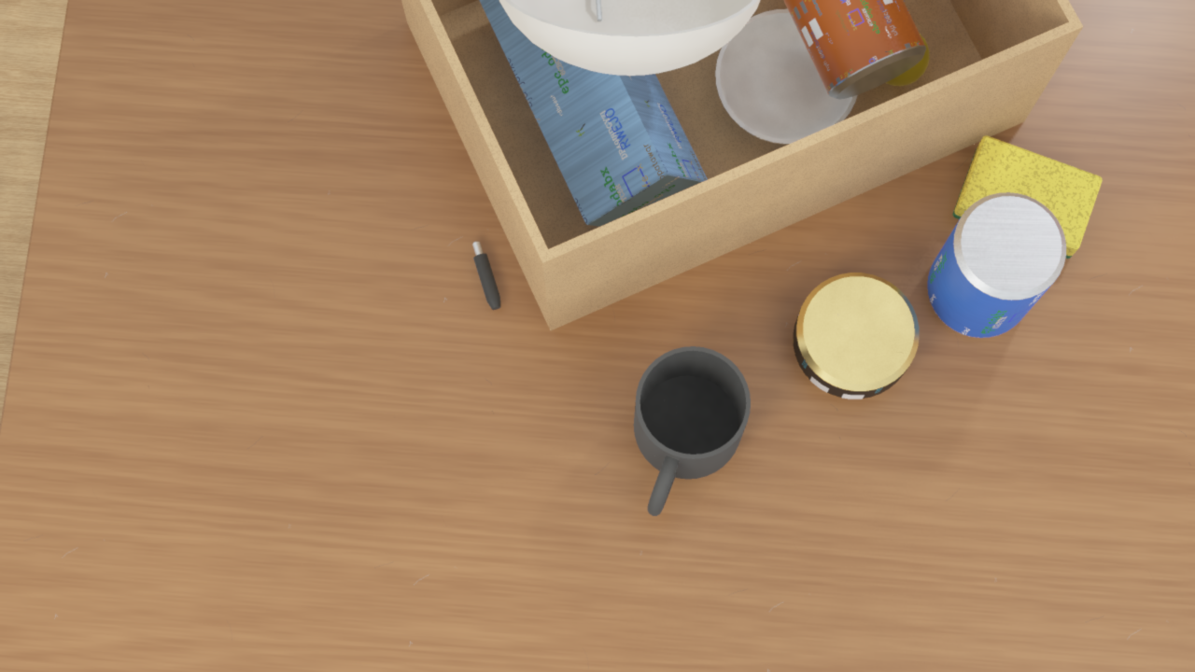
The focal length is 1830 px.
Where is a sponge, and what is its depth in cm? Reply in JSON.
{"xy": [1034, 181], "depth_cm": 129.9}
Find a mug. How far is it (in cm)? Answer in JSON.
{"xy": [689, 416], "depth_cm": 128.1}
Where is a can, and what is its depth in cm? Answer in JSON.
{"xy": [996, 264], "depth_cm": 119.7}
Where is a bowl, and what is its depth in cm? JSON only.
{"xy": [775, 82], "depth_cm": 133.9}
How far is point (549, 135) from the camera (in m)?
1.27
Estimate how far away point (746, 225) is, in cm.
126.6
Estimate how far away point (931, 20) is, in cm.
135.5
